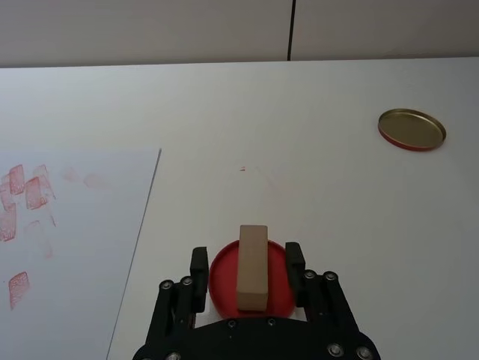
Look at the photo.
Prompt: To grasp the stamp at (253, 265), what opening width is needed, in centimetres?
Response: 1.7 centimetres

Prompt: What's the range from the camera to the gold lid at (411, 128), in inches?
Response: 12.7 inches

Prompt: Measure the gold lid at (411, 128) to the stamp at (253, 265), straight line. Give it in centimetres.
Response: 26.2 centimetres

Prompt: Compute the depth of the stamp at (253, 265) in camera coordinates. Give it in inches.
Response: 6.6 inches

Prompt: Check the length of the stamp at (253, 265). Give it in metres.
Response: 0.049 metres

